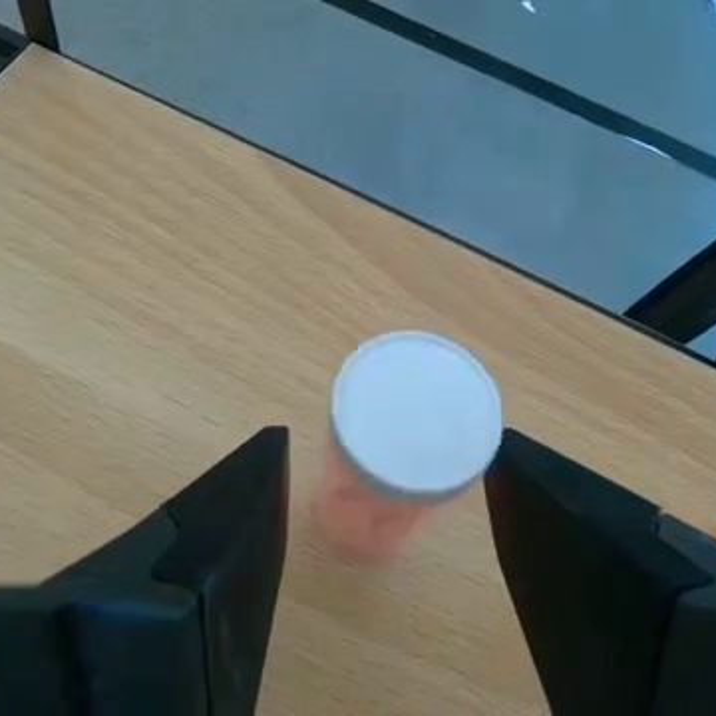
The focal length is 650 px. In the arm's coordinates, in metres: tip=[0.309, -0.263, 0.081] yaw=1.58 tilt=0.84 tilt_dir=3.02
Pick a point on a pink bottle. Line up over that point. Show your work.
Pink bottle: at (400, 442)
Spot straight below the gripper: (388, 465)
Gap right in the image ≈ -0.003 m
Gap up in the image ≈ -0.002 m
Image right, in the arm's axes = (cos(yaw), sin(yaw)) = (cos(1.58), sin(1.58)) = (-0.009, 1.000)
Image up, in the arm's axes = (-sin(yaw), cos(yaw)) = (-1.000, -0.009)
Move = gap right × image right + gap up × image up = -0.003 × (-0.009, 1.000) + (-0.002) × (-1.000, -0.009) = (0.002, -0.003) m
Goal = tip + move = (0.309, -0.263) + (0.002, -0.003) = (0.311, -0.266) m
Length of the move = √(0.002² + (-0.003)²) = 0.004 m
Lined up before moving (within 0.02 m)? 0.004 < 0.02, so yes
